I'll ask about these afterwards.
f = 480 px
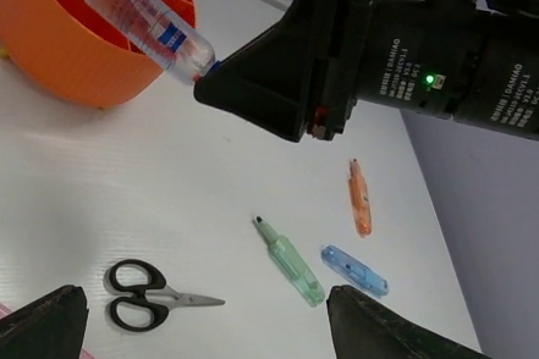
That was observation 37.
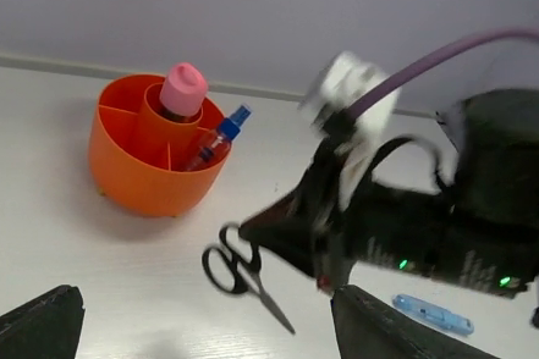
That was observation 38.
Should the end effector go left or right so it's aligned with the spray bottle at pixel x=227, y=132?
right
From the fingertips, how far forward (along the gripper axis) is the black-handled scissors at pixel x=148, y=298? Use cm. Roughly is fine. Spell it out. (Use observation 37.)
thirteen centimetres
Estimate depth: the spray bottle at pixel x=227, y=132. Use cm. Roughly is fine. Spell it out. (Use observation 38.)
fifty-one centimetres
